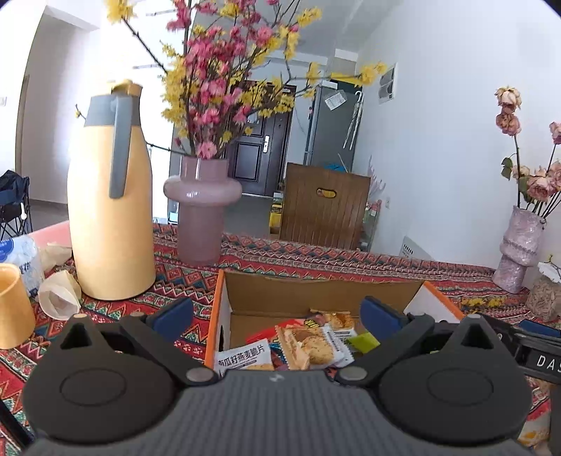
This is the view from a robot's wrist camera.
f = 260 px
pixel (456, 197) camera depth:
1050 mm
pixel (185, 171) camera depth:
437 mm
pixel (453, 82) camera depth:
1006 mm
pixel (102, 65) camera depth:
2053 mm
pixel (316, 32) camera depth:
2729 mm
pixel (139, 173) camera depth:
309 mm
pixel (171, 102) ↔ pixel (456, 197) distance:
1253 mm
depth at pixel (171, 102):
324 mm
